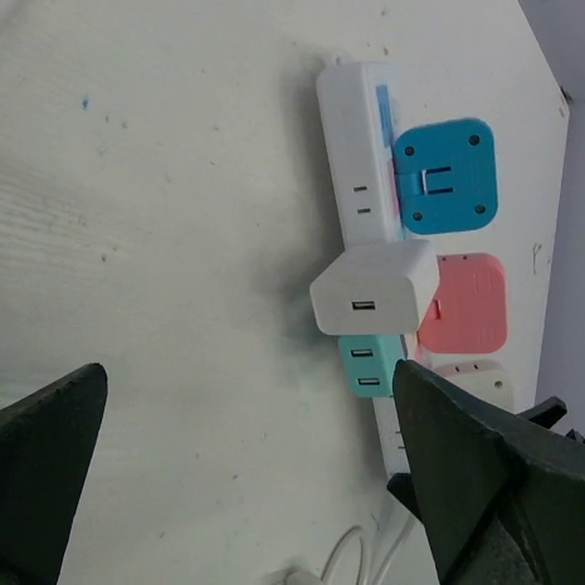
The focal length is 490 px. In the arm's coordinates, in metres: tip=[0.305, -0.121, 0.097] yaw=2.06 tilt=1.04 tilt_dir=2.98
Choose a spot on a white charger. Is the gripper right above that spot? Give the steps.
White charger: at (370, 289)
Going straight down, the gripper lands at: (104, 331)
Offset right in the image: about 0.108 m
Offset up in the image: about 0.015 m
Image right, in the arm's axes = (cos(yaw), sin(yaw)) = (cos(2.06), sin(2.06)) = (-0.470, 0.883)
Image up, in the arm's axes = (-sin(yaw), cos(yaw)) = (-0.883, -0.470)
Move = offset right * image right + offset up * image up = 0.108 * (-0.470, 0.883) + 0.015 * (-0.883, -0.470) = (-0.064, 0.088) m
Goal = tip + move = (0.305, -0.121) + (-0.064, 0.088) = (0.241, -0.033) m
Distance to move = sqrt((-0.064)^2 + 0.088^2) = 0.109 m
Lined up (within 0.02 m)? 0.109 >= 0.02, so no
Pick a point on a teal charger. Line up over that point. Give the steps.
Teal charger: at (370, 365)
Going straight down, the gripper lands at: (104, 331)
Offset right in the image: about 0.136 m
Offset up in the image: about -0.030 m
Image right, in the arm's axes = (cos(yaw), sin(yaw)) = (cos(2.06), sin(2.06)) = (-0.470, 0.883)
Image up, in the arm's axes = (-sin(yaw), cos(yaw)) = (-0.883, -0.470)
Move = offset right * image right + offset up * image up = 0.136 * (-0.470, 0.883) + (-0.030) * (-0.883, -0.470) = (-0.037, 0.134) m
Goal = tip + move = (0.305, -0.121) + (-0.037, 0.134) = (0.268, 0.013) m
Distance to move = sqrt((-0.037)^2 + 0.134^2) = 0.139 m
Already lined up (within 0.02 m)? 0.139 >= 0.02, so no
